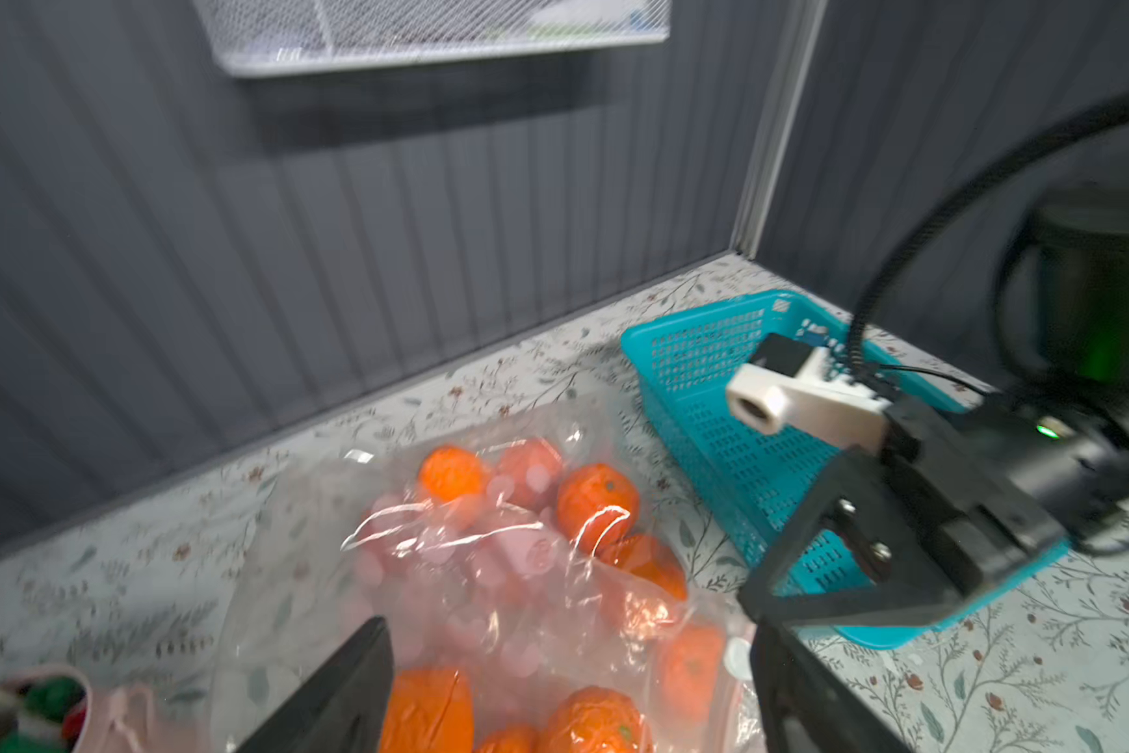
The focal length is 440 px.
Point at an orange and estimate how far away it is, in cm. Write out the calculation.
Position in the image: (596, 743)
Edges: (541, 733), (650, 733)
Span in the image = 650 - 541 = 109 px
True span ≈ 5.9 cm
Distance from the camera = focal length * true span / span in the image = 440 * 5.9 / 109 = 23.8 cm
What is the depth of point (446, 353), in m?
0.65
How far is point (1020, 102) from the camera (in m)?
0.53
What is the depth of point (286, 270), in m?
0.47
